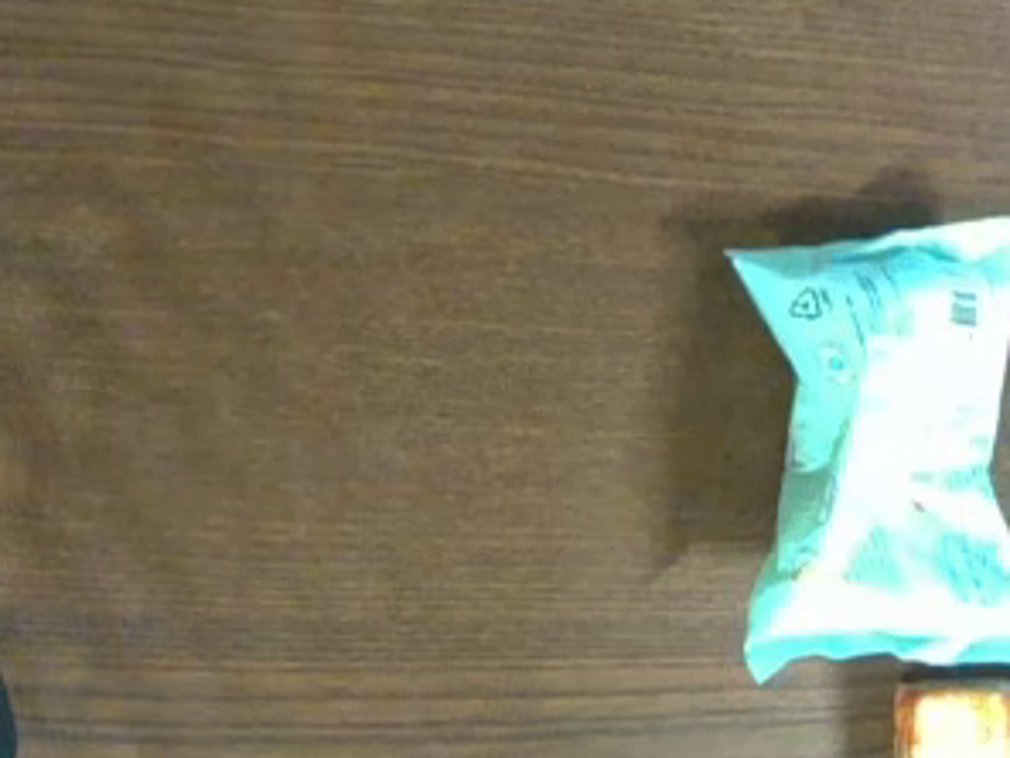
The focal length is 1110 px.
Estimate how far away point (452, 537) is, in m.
0.318
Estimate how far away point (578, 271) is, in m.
0.331
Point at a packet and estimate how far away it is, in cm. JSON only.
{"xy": [888, 309], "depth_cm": 29.4}
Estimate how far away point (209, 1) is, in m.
0.335
